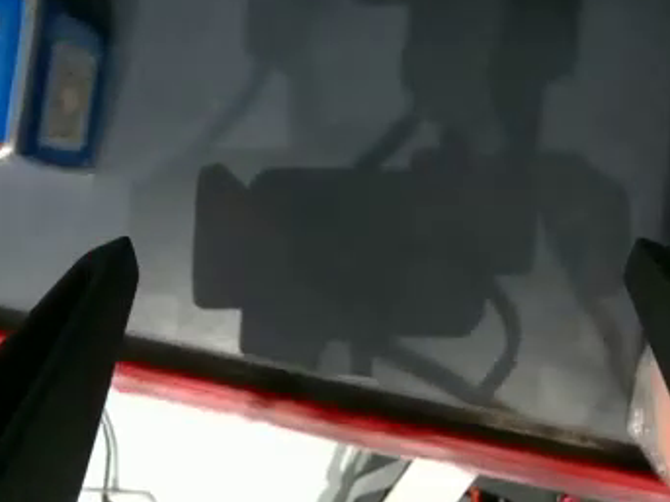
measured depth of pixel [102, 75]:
17.2 cm
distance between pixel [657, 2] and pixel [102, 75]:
15.1 cm
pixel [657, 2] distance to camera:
17.9 cm
